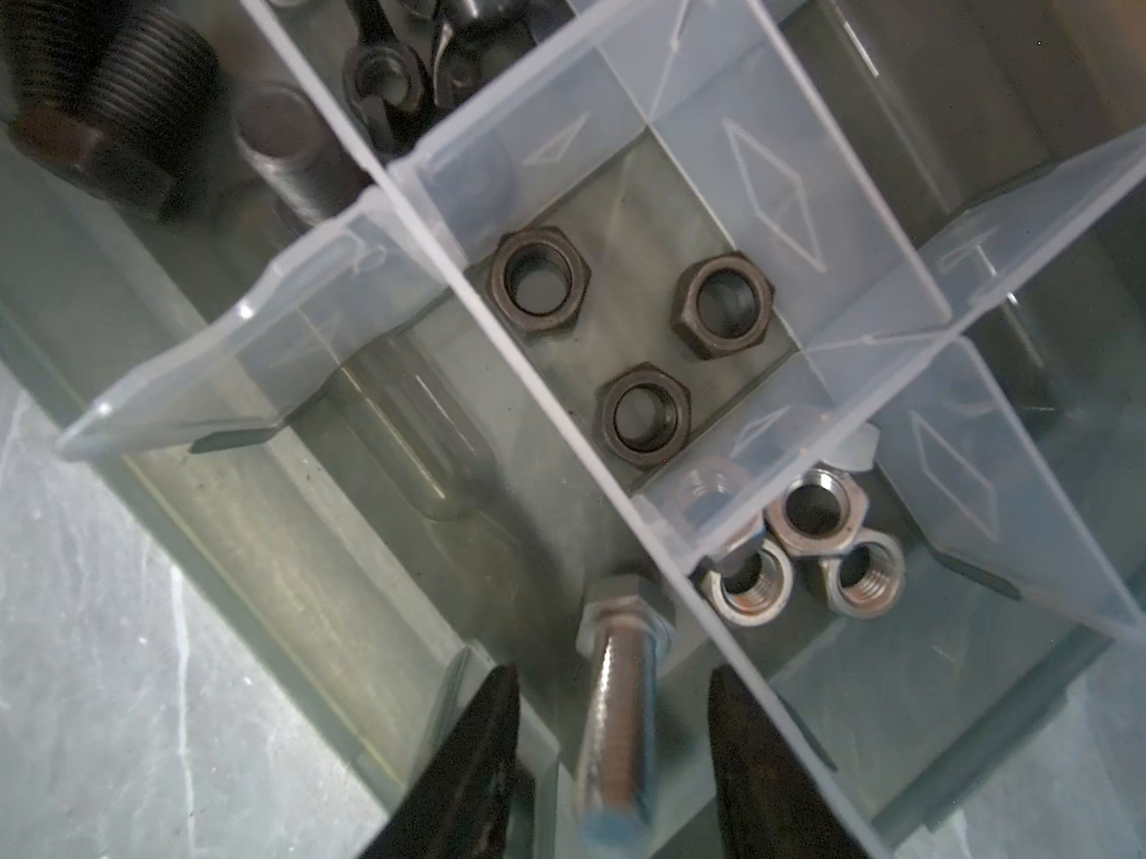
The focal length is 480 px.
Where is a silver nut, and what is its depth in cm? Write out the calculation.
Position in the image: (817, 514)
Edges: (784, 548), (857, 485)
Apparent size = √((857 − 784)² + (548 − 485)²) = 96 px
True size ≈ 2.4 cm
Depth = focal length × true size ÷ apparent size = 480 × 2.4 ÷ 96 = 12.0 cm
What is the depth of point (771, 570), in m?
0.132
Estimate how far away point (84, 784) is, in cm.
12.6
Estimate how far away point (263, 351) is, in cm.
8.6
